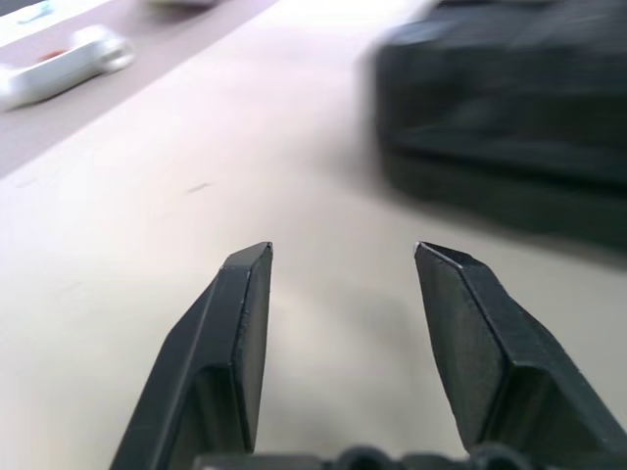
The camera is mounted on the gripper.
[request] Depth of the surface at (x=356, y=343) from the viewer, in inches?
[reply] Looks like 4.2 inches.
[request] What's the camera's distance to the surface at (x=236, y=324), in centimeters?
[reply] Maybe 6.5 centimeters.
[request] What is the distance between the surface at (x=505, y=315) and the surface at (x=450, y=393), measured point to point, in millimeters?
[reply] approx 22 millimeters
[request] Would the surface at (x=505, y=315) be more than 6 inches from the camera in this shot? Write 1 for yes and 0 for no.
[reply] 0
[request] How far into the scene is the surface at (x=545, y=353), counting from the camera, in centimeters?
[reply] About 6.1 centimeters.
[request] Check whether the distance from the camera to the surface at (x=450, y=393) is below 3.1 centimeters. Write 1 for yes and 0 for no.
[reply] 0
